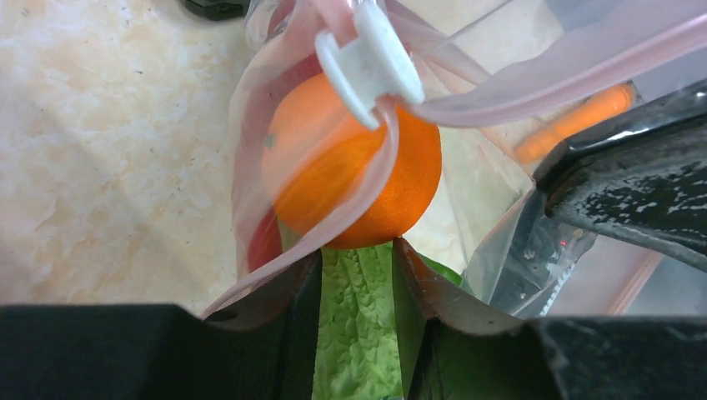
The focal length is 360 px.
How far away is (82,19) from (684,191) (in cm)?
39.1

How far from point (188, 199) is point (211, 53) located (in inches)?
5.37

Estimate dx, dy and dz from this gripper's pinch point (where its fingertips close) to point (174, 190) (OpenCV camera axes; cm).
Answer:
(-15.5, -2.8, 15.2)

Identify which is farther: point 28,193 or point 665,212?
point 28,193

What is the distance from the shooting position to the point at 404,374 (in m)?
0.103

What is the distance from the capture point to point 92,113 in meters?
0.284

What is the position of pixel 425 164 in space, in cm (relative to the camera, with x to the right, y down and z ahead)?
(2.3, -1.3, 12.8)

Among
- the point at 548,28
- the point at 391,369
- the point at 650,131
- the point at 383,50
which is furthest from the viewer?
the point at 548,28

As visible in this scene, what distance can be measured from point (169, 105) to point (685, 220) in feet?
1.118

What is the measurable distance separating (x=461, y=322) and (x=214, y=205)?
28.6cm

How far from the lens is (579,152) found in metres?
0.067

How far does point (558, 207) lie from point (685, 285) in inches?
28.78

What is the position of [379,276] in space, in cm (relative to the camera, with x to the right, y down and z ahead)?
(0.9, 3.3, 15.8)

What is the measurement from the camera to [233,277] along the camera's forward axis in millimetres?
312

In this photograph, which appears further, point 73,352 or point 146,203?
point 146,203

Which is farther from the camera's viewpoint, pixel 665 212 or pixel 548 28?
pixel 548 28

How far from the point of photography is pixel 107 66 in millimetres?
293

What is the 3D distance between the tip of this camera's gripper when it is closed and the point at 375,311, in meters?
0.030

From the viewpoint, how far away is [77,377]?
0.031 meters

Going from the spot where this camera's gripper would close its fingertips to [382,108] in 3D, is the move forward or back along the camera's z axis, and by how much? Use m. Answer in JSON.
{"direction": "back", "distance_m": 0.048}

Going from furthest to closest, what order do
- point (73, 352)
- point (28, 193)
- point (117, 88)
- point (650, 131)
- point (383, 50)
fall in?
point (117, 88) → point (28, 193) → point (383, 50) → point (650, 131) → point (73, 352)

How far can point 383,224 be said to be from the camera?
13.4 centimetres

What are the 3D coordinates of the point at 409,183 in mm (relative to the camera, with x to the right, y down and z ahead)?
(18, -6, 126)

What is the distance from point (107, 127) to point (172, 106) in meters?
0.051

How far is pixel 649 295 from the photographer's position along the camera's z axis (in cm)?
54.3

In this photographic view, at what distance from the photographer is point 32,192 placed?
0.861 feet

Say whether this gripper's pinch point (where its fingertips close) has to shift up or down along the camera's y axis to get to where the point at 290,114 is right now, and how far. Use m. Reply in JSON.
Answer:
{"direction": "up", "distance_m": 0.051}
